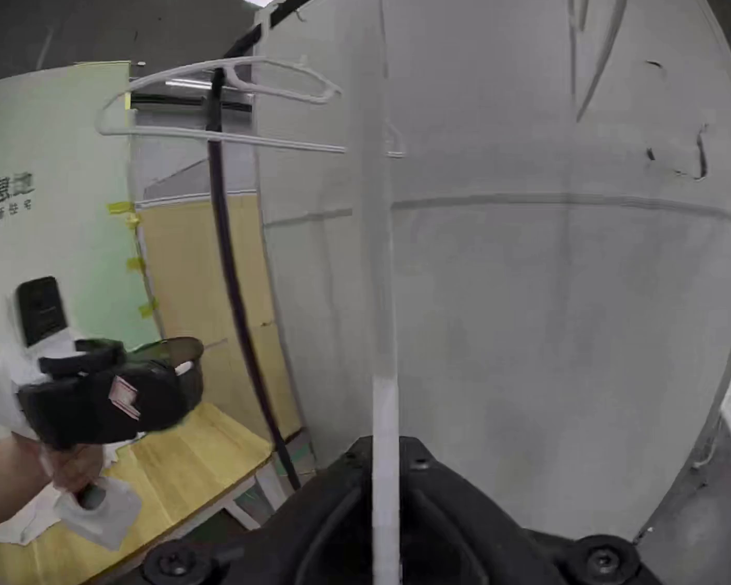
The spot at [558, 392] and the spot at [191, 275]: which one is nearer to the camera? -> The spot at [558, 392].
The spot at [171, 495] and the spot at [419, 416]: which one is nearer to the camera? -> The spot at [171, 495].
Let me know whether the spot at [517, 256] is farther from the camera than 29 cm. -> Yes.
